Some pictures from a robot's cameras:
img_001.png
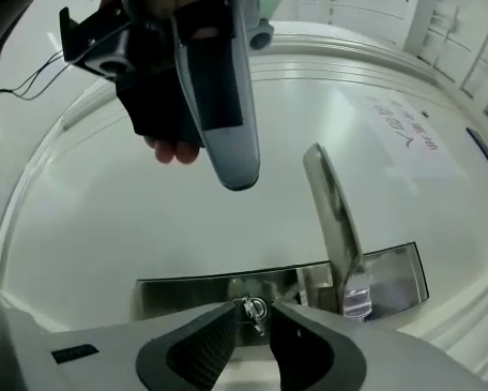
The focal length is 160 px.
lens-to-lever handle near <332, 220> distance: 0.100 meters
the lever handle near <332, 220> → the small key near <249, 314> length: 0.104 meters
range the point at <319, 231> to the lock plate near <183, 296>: 0.155 meters
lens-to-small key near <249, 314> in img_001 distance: 0.117 meters
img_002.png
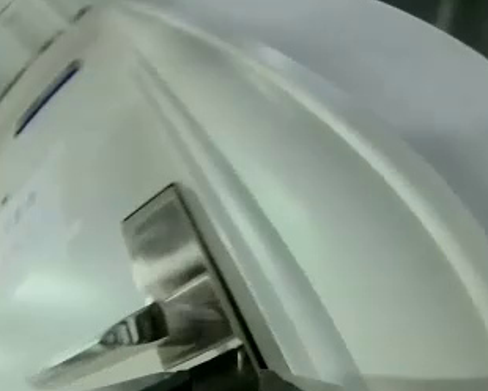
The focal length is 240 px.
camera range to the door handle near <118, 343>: 0.097 meters
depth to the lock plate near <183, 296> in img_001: 0.132 meters
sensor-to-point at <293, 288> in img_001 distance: 0.123 meters
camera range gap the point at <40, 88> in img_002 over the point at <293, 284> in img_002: 0.541 meters
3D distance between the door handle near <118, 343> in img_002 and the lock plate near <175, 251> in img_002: 0.093 meters
